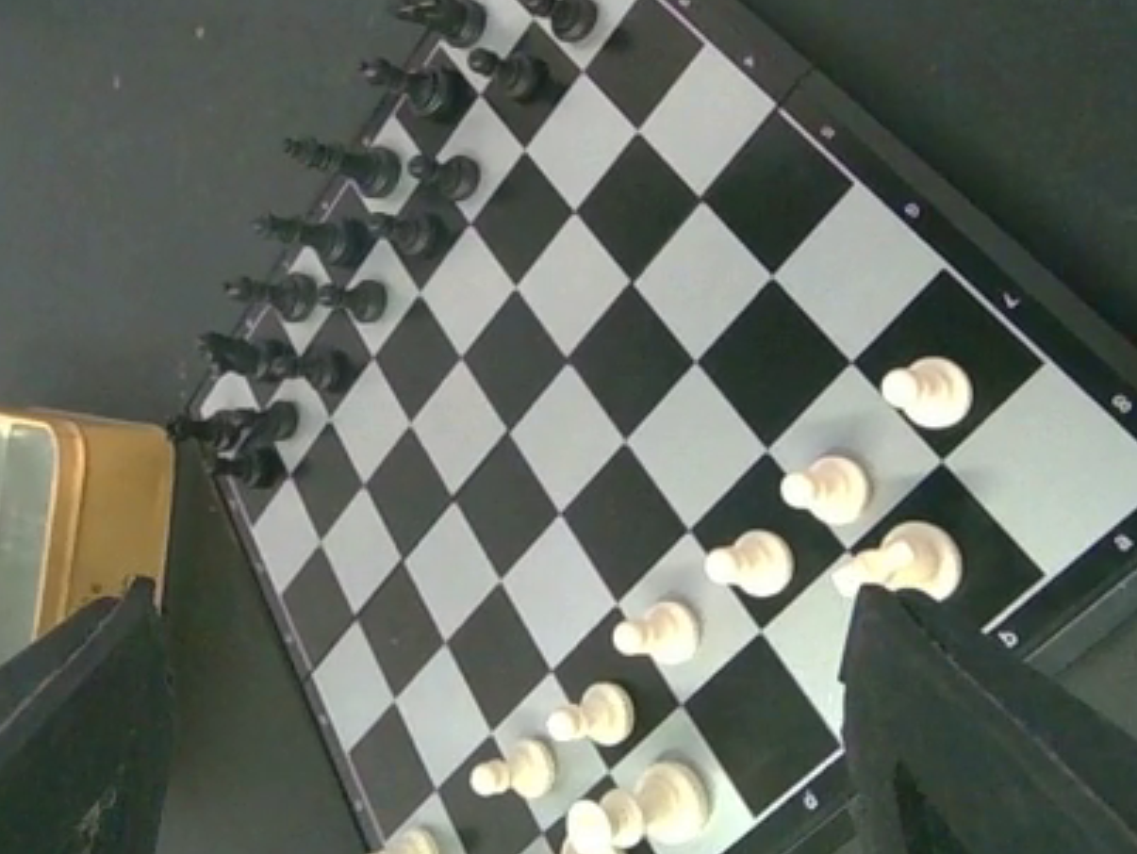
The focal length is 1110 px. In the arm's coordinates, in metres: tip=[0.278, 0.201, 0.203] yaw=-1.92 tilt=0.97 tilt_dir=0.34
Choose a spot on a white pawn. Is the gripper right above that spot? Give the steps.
White pawn: pixel (929, 391)
Spot straight below the gripper: (1117, 587)
Gap right in the picture ~ -0.030 m
Gap up in the picture ~ 0.041 m
Picture right, in the arm's axes = (cos(yaw), sin(yaw)) = (cos(-1.92), sin(-1.92)) = (-0.342, -0.940)
Picture up, in the arm's axes = (-sin(yaw), cos(yaw)) = (0.940, -0.342)
Move = gap right * picture right + gap up * picture up = -0.030 * (-0.342, -0.940) + 0.041 * (0.940, -0.342) = (0.049, 0.014) m
Goal = tip + move = (0.278, 0.201) + (0.049, 0.014) = (0.327, 0.215) m
Distance to move = sqrt(0.049**2 + 0.014**2) = 0.051 m
Lined up (within 0.02 m)? 0.051 >= 0.02, so no
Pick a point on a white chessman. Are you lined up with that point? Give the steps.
White chessman: pixel (917, 555)
Spot straight below the gripper: (1117, 587)
Gap right in the picture ~ -0.033 m
Gap up in the picture ~ 0.006 m
Picture right, in the arm's axes = (cos(yaw), sin(yaw)) = (cos(-1.92), sin(-1.92)) = (-0.342, -0.940)
Picture up, in the arm's axes = (-sin(yaw), cos(yaw)) = (0.940, -0.342)
Move = gap right * picture right + gap up * picture up = -0.033 * (-0.342, -0.940) + 0.006 * (0.940, -0.342) = (0.017, 0.029) m
Goal = tip + move = (0.278, 0.201) + (0.017, 0.029) = (0.295, 0.230) m
Distance to move = sqrt(0.017**2 + 0.029**2) = 0.034 m
Lined up (within 0.02 m)? 0.034 >= 0.02, so no
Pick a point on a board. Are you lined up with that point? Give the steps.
Board: pixel (685, 278)
Spot straight below the gripper: (1117, 587)
Gap right in the picture ~ -0.098 m
Gap up in the picture ~ 0.080 m
Picture right, in the arm's axes = (cos(yaw), sin(yaw)) = (cos(-1.92), sin(-1.92)) = (-0.342, -0.940)
Picture up, in the arm's axes = (-sin(yaw), cos(yaw)) = (0.940, -0.342)
Move = gap right * picture right + gap up * picture up = -0.098 * (-0.342, -0.940) + 0.080 * (0.940, -0.342) = (0.109, 0.065) m
Goal = tip + move = (0.278, 0.201) + (0.109, 0.065) = (0.387, 0.266) m
Distance to move = sqrt(0.109**2 + 0.065**2) = 0.127 m
Lined up (within 0.02 m)? 0.127 >= 0.02, so no
